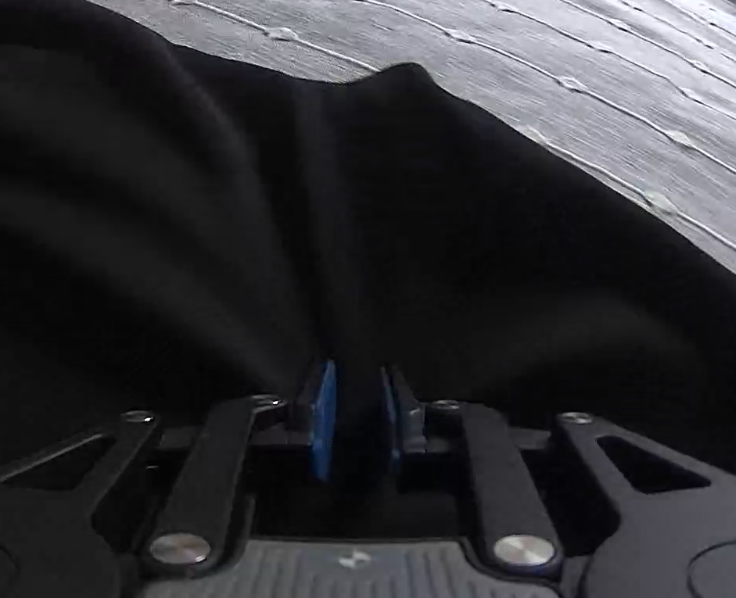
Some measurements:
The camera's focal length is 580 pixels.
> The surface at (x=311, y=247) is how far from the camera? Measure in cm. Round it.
Roughly 17 cm.
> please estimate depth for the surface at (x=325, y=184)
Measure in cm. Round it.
About 18 cm.
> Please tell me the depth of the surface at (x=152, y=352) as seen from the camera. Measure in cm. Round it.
The camera is 15 cm from the surface at (x=152, y=352).
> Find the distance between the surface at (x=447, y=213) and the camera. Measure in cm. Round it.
18 cm.
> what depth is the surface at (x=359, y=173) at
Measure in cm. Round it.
Roughly 19 cm from the viewpoint.
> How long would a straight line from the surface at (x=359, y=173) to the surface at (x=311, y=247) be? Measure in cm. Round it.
Around 3 cm, point to point.
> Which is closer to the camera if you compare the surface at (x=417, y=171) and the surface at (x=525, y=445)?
That would be the surface at (x=525, y=445).
